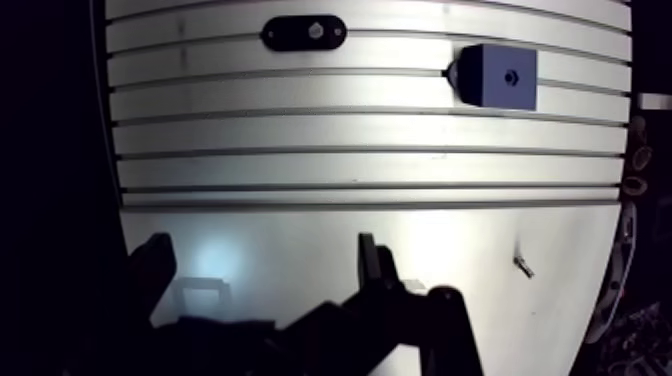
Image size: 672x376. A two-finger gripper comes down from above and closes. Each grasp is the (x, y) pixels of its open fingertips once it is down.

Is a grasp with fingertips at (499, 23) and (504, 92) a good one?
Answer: No

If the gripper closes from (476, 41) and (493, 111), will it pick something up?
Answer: Yes

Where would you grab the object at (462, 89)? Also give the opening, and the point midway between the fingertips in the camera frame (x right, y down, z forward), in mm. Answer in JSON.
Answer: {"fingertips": [[492, 112], [493, 40]], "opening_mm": 90, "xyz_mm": [197, -149, 422]}

